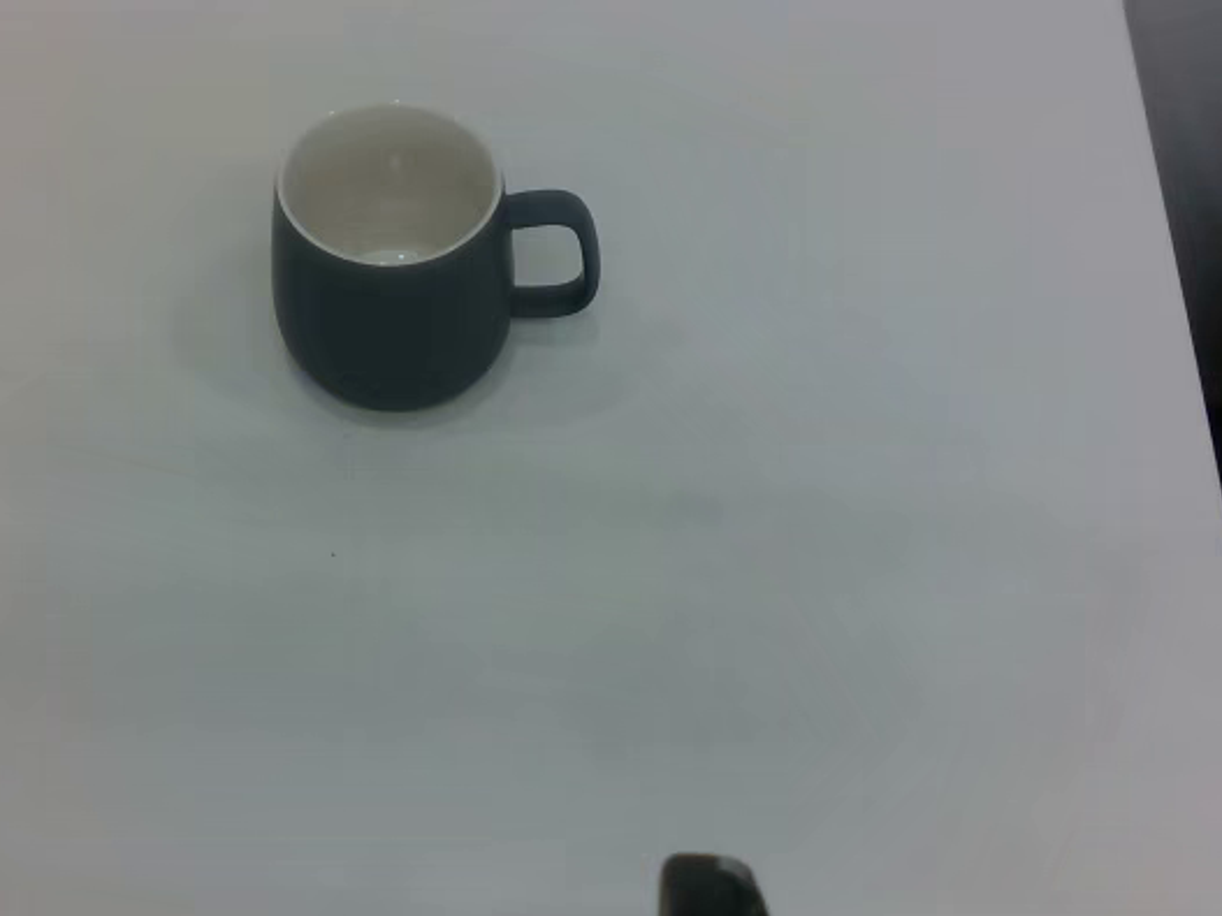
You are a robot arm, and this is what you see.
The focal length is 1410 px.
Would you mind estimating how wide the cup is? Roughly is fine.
10cm or so.

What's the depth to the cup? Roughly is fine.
56cm from the camera.

